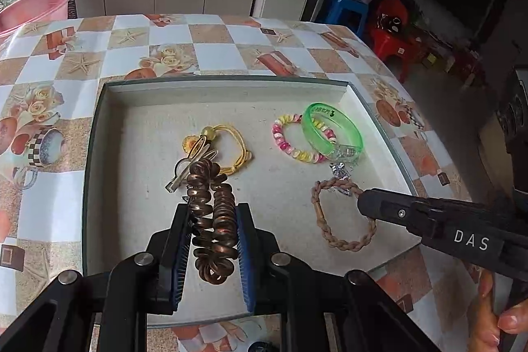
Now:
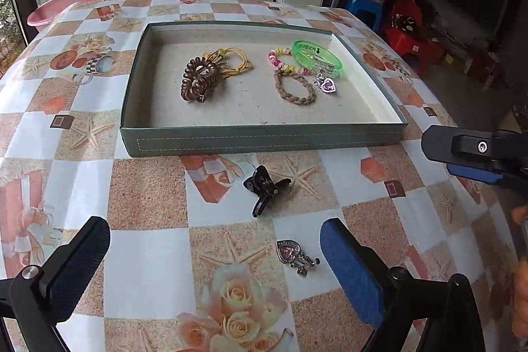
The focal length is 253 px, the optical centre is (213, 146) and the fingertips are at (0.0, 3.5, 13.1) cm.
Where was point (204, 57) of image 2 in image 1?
[186, 148]
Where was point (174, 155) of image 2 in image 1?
[164, 326]
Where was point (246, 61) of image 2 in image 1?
[245, 149]
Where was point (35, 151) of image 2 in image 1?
out of view
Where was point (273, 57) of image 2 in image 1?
[279, 135]
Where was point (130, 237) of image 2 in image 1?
out of view
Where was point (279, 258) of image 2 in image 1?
out of view
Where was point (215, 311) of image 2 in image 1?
out of view
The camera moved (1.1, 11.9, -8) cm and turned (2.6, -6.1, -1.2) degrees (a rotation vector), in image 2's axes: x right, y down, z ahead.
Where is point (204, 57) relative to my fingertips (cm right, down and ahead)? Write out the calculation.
Same point in image 1: (186, 148)
Lens distortion: small
Corrected for the turn = (186, 148) rotated by (-2.6, 6.1, 1.2) degrees = (213, 159)
Disparity in y = 159 - 57 = 102 px
Pixels from centre = 159 - 146 = 13 px
Depth = (focal length * move down - pixels from centre * move ahead) / disparity = (253 * 11.9 - 13 * (-8)) / 102 = (3010.7 - (-104)) / 102 = 3114.7 / 102 = 30.5 cm
Right of the camera ~ -1.1 cm
Down from the camera ~ -11.2 cm
Offset = (right, down, depth) - fingertips = (-1.1, -11.2, 30.5) - (0.0, 3.5, 13.1) = (-1.1, -14.7, 17.4) cm
If I closed now, would that point be between the fingertips? no
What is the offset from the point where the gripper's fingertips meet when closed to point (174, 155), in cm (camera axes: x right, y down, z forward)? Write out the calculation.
Same point in image 1: (164, 326)
Lens distortion: too large to triangulate
Depth ~ 21.9 cm
Right of the camera = (x - centre x) * depth / focal length = (174 - 213) * 21.9 / 253 = -3.4 cm
Down from the camera = (y - centre y) * depth / focal length = (155 - 146) * 21.9 / 253 = 0.8 cm
Offset = (right, down, depth) - fingertips = (-3.4, 0.8, 21.9) - (0.0, 3.5, 13.1) = (-3.4, -2.7, 8.8) cm
If I closed now, would that point be between the fingertips? no
